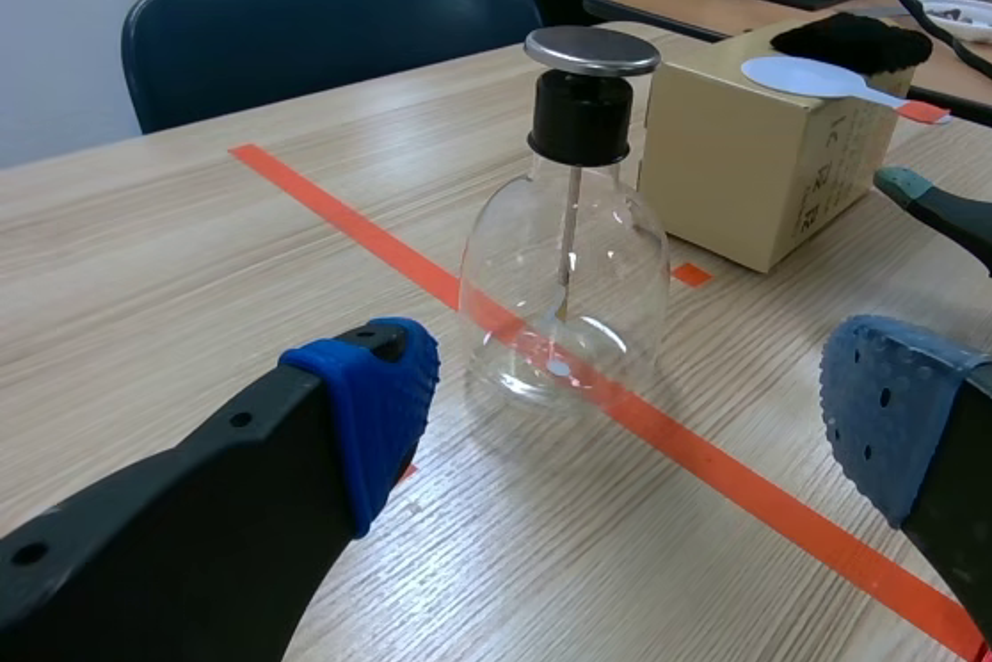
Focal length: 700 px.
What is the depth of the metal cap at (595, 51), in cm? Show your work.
Physical size ≈ 4.9 cm
Opposite edges: (525, 43), (661, 59)
Apparent size = √((661 - 525)² + (59 - 43)²) = 137 px
Depth = focal length · physical size / apparent size = 700 · 4.9 / 137 = 25.0 cm
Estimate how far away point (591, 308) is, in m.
0.288
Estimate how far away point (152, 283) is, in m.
0.376
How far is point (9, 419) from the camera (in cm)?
29.5
